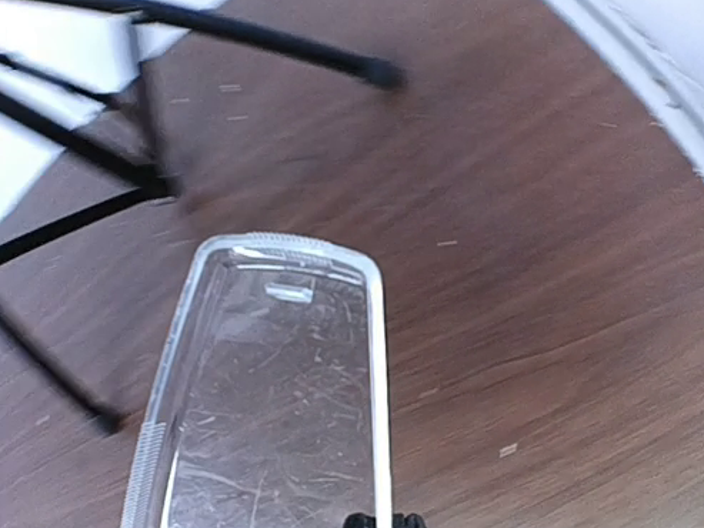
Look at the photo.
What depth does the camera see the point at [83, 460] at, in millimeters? About 330 millimeters.
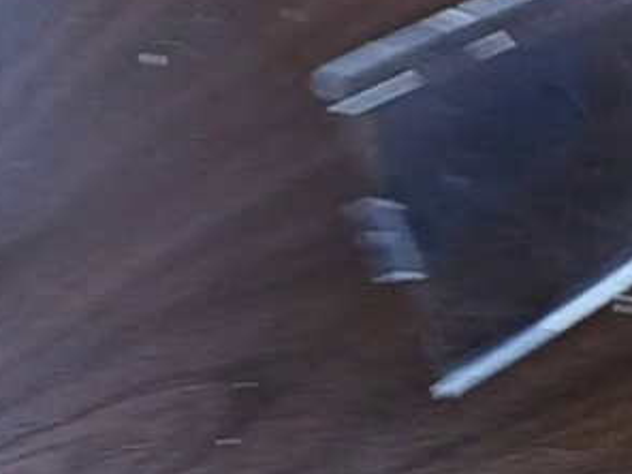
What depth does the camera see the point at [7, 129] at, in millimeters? About 262 millimeters.
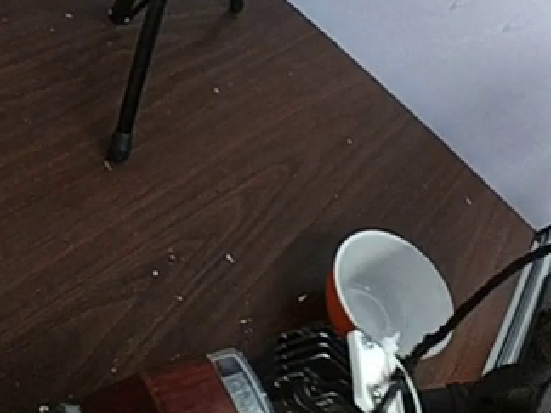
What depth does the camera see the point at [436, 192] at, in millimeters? About 655 millimeters.
